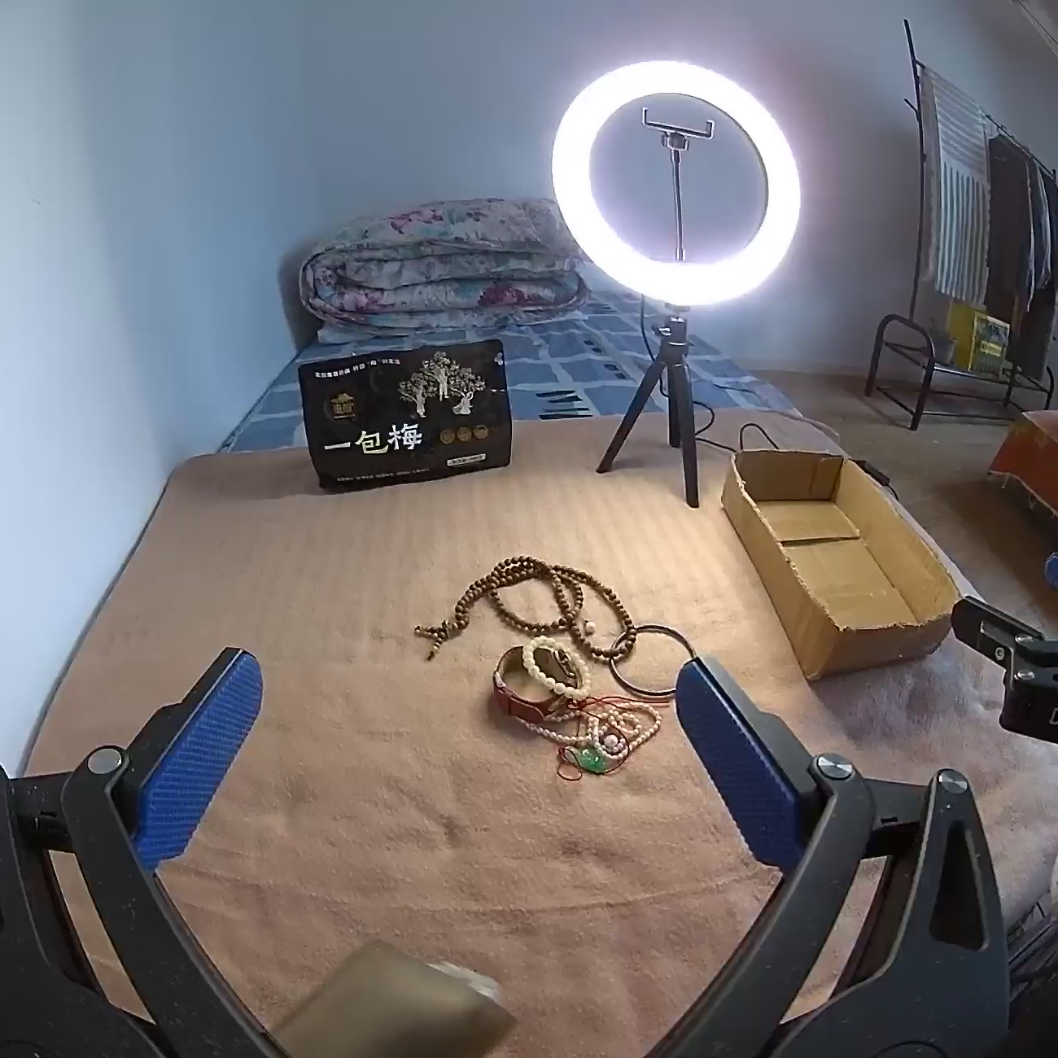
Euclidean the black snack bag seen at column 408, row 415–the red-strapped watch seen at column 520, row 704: 0.36 m
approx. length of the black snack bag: 0.24 m
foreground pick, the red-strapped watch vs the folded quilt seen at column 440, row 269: the red-strapped watch
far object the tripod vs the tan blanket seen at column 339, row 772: the tripod
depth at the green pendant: 0.30 m
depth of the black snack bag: 0.56 m
